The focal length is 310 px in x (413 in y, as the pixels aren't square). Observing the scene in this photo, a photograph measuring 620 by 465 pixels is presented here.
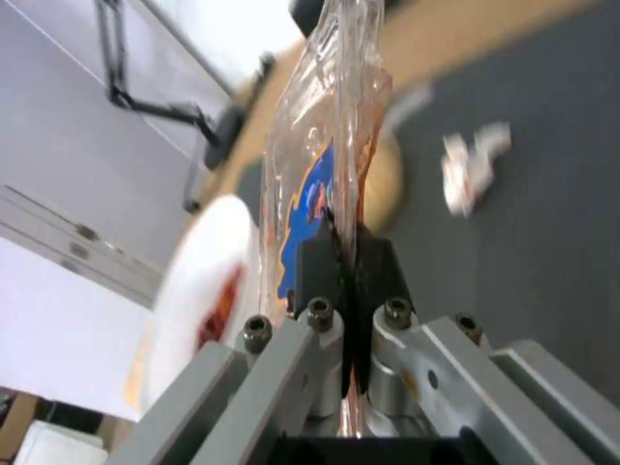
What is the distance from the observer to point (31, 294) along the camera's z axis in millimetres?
862

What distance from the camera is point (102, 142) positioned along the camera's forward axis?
1.04 metres

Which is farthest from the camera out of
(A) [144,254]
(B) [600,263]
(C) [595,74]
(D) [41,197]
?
(A) [144,254]

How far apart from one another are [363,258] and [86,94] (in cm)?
124.7

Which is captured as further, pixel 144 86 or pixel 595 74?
pixel 144 86

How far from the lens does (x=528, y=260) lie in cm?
24.8

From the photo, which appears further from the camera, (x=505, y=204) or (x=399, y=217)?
(x=399, y=217)

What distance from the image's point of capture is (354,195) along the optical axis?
0.12 m

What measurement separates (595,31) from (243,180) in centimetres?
57.9

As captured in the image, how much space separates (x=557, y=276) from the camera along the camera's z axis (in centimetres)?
23.1

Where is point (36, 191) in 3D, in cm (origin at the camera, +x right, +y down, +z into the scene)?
(-77.4, -8.8, 88.4)

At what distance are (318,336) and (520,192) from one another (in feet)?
0.86

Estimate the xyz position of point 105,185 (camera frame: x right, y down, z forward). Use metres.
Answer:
(-0.667, -0.116, 1.018)

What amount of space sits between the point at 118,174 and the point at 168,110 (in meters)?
0.38

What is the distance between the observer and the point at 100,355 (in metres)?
1.01

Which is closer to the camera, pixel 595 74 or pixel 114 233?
pixel 595 74

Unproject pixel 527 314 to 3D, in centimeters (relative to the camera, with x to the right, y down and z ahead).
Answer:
(16.4, 4.6, 23.6)

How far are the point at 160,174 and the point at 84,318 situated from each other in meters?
0.44

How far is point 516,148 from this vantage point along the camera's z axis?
0.948ft

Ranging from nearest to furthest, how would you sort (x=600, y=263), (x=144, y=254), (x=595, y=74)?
(x=600, y=263)
(x=595, y=74)
(x=144, y=254)

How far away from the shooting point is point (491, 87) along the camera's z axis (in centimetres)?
33.3

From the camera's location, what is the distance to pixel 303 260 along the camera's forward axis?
11.5 centimetres

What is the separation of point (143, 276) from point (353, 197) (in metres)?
1.08
